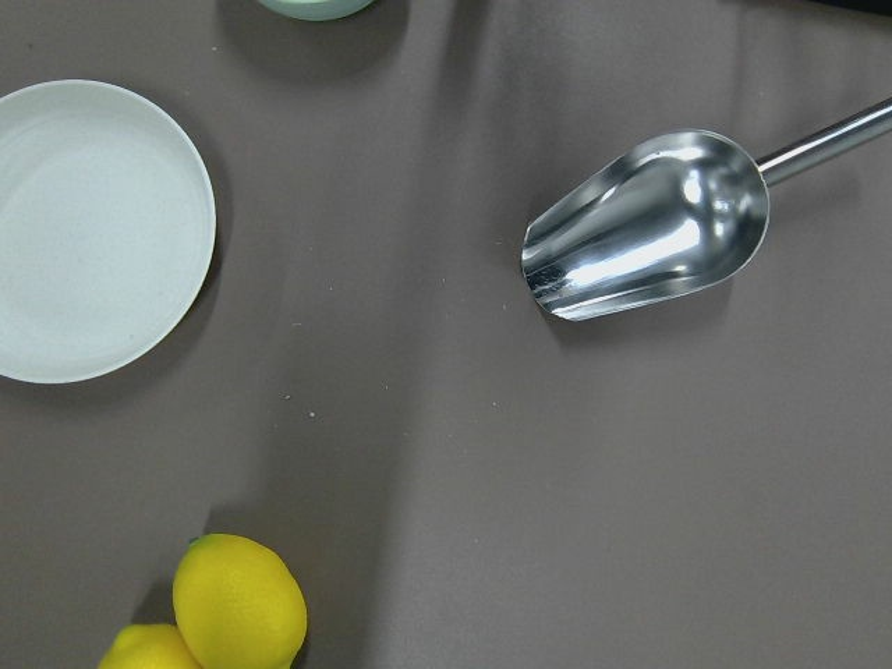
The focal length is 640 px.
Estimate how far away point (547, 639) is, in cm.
39.7
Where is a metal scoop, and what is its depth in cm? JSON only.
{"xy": [648, 226], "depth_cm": 38.9}
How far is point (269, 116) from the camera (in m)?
0.441
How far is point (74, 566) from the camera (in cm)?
41.0
